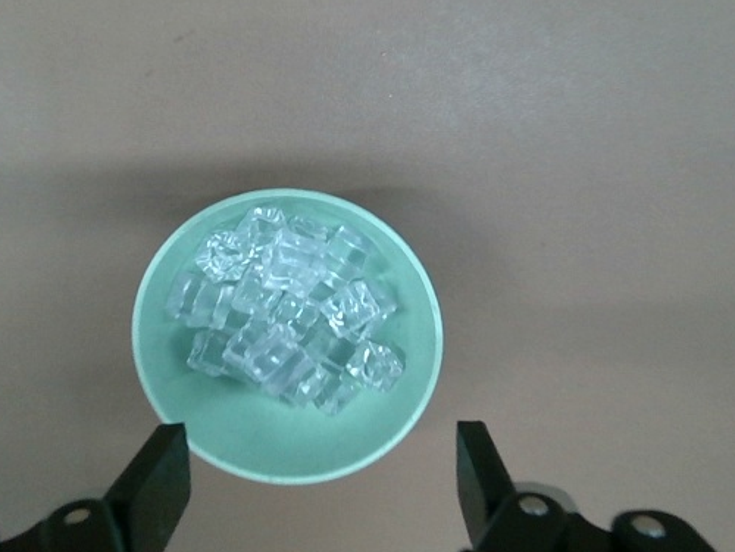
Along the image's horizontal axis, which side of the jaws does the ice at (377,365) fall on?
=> right
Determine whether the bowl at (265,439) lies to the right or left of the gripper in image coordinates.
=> left
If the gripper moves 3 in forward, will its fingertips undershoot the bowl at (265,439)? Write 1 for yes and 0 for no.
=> 1
